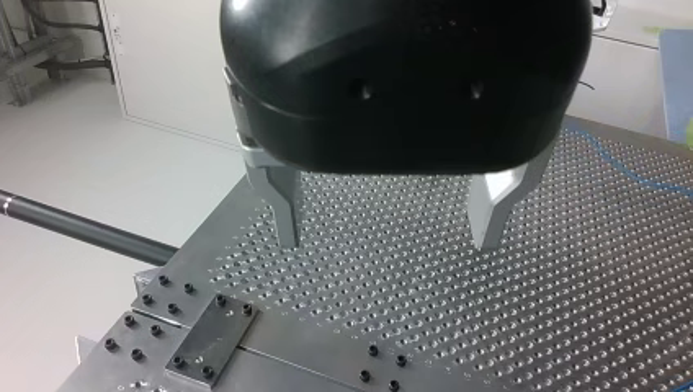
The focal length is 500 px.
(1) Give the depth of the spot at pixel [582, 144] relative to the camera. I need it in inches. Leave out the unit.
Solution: 35.5
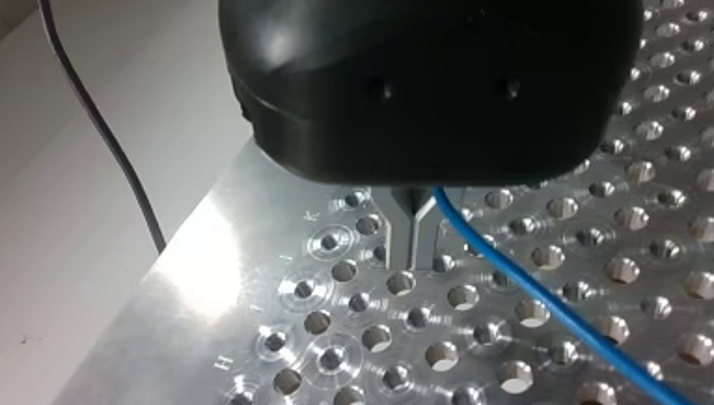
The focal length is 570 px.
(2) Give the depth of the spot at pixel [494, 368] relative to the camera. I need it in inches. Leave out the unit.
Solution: 6.0
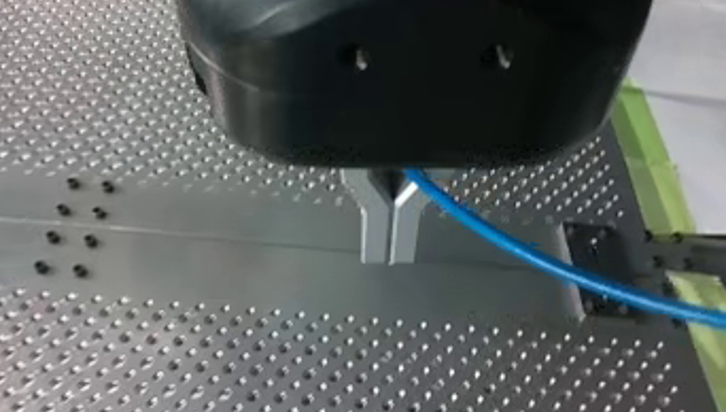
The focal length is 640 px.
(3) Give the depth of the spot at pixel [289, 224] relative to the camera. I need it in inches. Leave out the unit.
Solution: 22.5
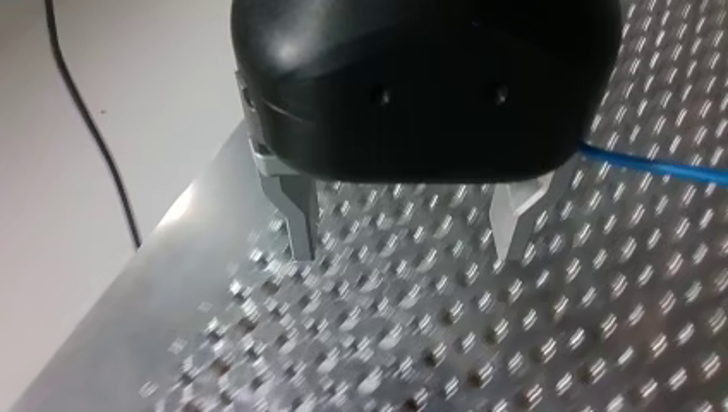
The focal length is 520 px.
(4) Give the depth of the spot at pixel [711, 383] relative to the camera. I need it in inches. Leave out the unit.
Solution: 8.2
